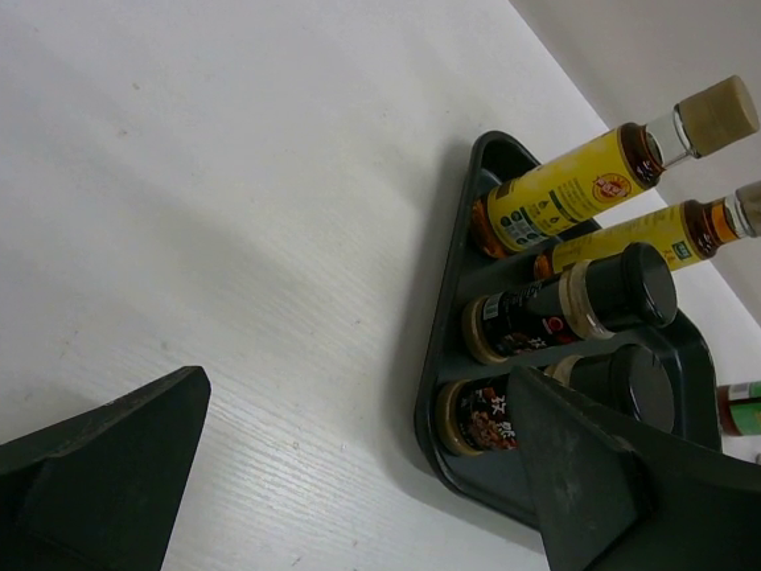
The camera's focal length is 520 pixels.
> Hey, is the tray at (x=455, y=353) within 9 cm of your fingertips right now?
No.
